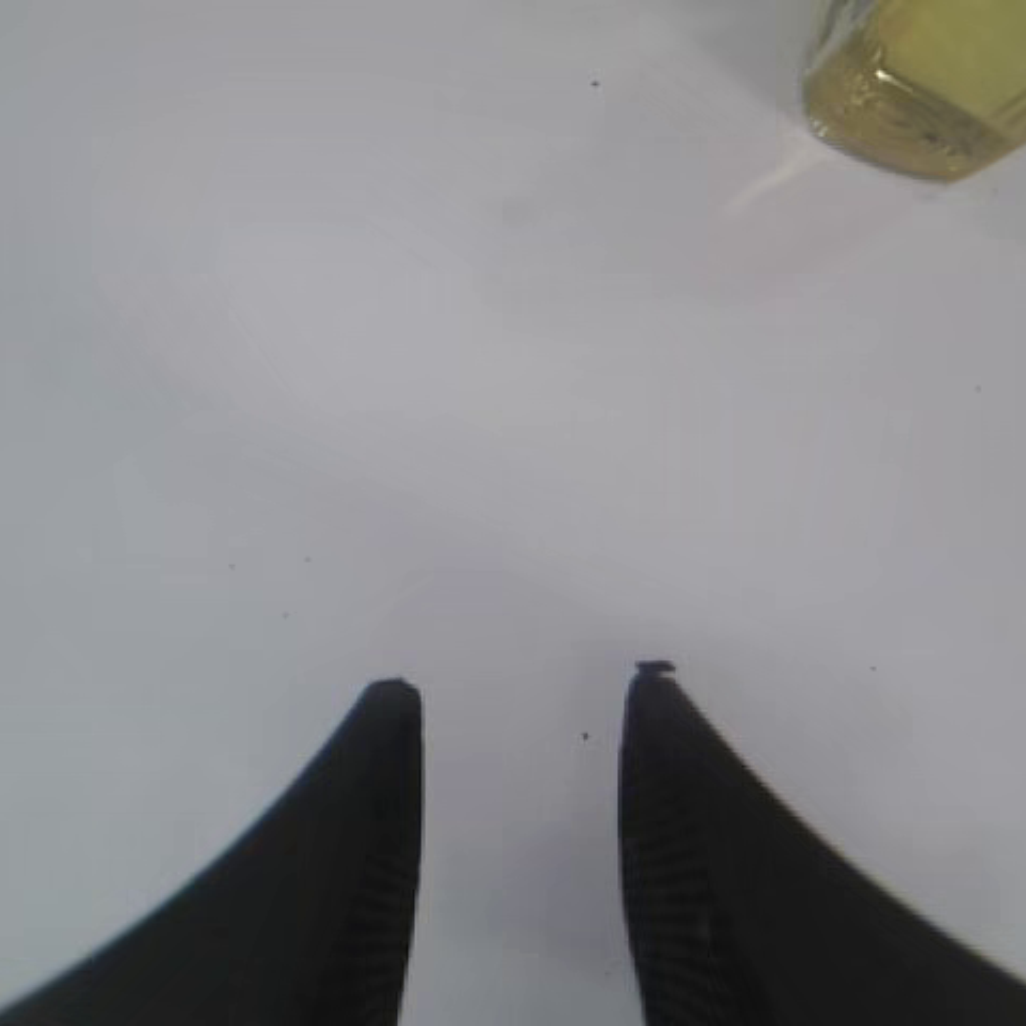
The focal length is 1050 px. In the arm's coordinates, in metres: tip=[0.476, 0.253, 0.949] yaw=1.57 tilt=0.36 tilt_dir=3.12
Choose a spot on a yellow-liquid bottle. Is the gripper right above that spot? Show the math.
Yellow-liquid bottle: at (926, 86)
Spot straight below the gripper: (506, 579)
Error right in the image ≈ 0.104 m
Error up in the image ≈ 0.130 m
Image right, in the arm's axes = (cos(yaw), sin(yaw)) = (cos(1.57), sin(1.57)) = (0.001, 1.000)
Image up, in the arm's axes = (-sin(yaw), cos(yaw)) = (-1.000, 0.001)
Move = error right · image right + error up · image up = 0.104 · (0.001, 1.000) + 0.130 · (-1.000, 0.001) = (-0.130, 0.104) m
Goal = tip + move = (0.476, 0.253) + (-0.130, 0.104) = (0.346, 0.357) m
Length of the move = √((-0.130)² + 0.104²) = 0.166 m
Lined up (within 0.02 m)? 0.166 ≥ 0.02, so no
